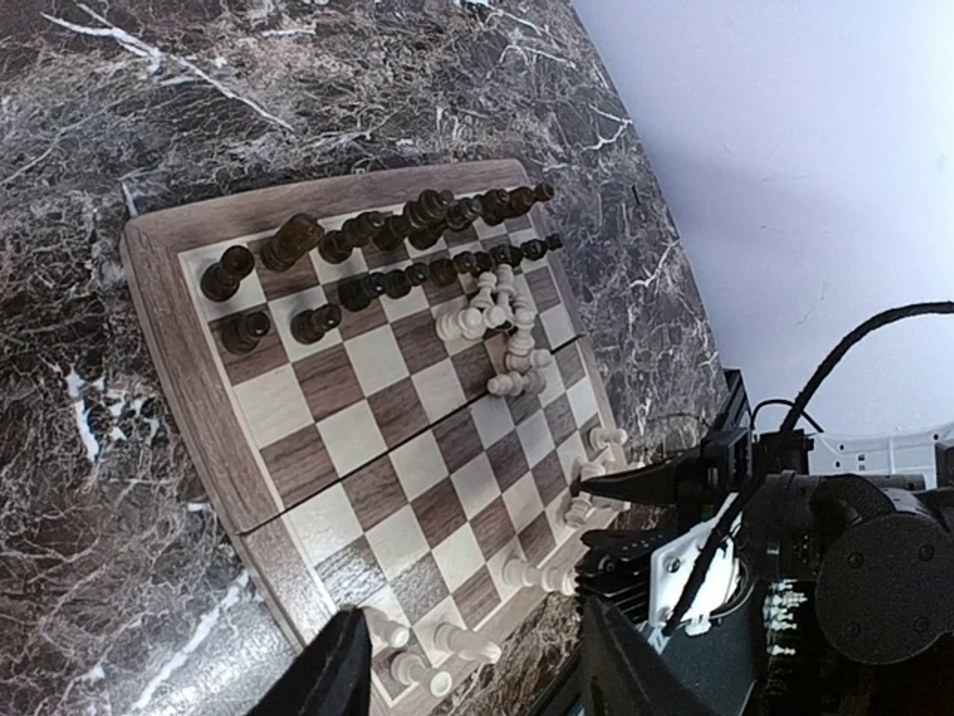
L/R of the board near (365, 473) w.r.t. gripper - left
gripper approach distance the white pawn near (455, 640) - 9.8cm
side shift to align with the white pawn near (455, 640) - 0.8cm to the left
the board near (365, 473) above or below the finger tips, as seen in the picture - above
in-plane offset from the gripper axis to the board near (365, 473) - 5.0cm to the left, then 6.0cm down
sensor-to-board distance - 24.0cm
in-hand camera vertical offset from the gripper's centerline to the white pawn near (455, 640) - 14.4cm down
